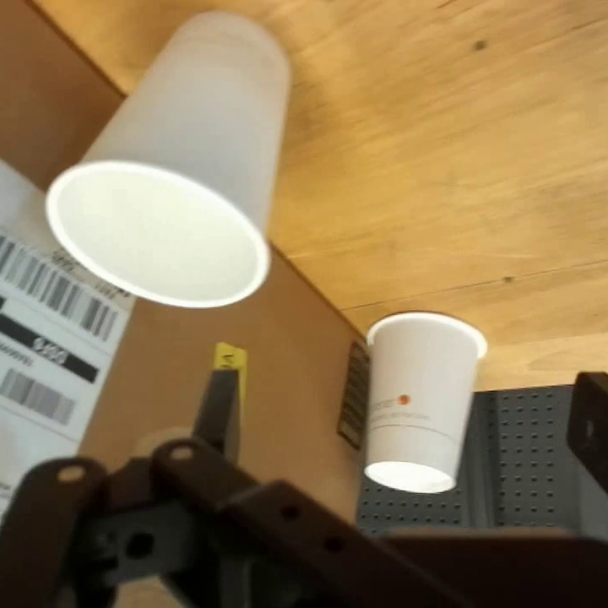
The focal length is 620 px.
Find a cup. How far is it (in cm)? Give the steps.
Position in the image: (158, 205)
Edge pixels: (115, 285), (289, 70)
Apparent size = √((289 - 115)² + (285 - 70)²) = 277 px
Actual size ≈ 12.5 cm
Depth = focal length · actual size / apparent size = 620 · 12.5 / 277 = 28.0 cm
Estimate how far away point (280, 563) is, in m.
0.083
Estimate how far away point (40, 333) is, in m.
0.260
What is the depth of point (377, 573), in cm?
7.7
